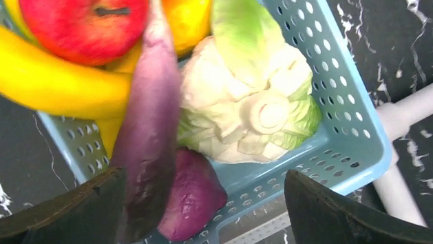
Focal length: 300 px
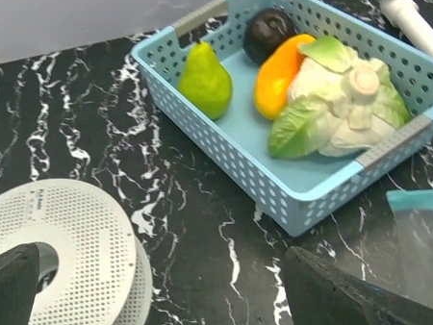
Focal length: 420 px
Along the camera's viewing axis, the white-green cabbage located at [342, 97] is 39.7 centimetres out.
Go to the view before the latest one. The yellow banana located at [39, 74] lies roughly 11.7 centimetres from the fingertips.
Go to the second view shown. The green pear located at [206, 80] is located 36.2 centimetres from the end effector's fingertips.
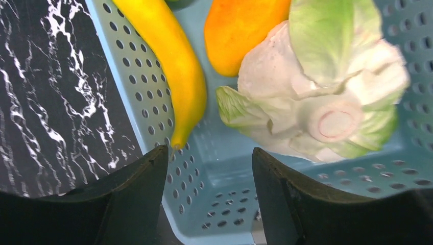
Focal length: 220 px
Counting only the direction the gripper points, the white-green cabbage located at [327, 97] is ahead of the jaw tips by 1.5 centimetres.
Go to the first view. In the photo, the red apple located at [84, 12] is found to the left of the gripper.
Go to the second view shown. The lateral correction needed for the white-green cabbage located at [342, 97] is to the right.
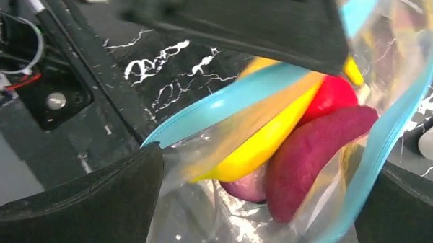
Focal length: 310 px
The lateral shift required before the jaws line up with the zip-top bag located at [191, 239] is 7.3 centimetres to the left.
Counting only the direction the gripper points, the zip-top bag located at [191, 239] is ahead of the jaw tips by 3.6 centimetres.
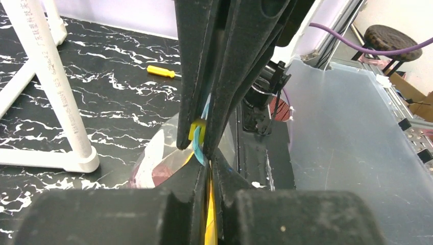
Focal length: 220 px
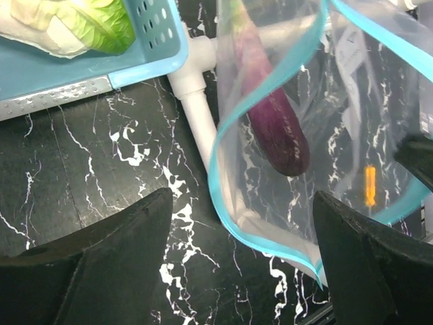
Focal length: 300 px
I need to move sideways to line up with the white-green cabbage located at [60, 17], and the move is 12.7 centimetres to the left.
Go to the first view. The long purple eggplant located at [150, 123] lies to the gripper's left.
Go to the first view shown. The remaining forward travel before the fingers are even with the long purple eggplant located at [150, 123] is 4.9 centimetres.
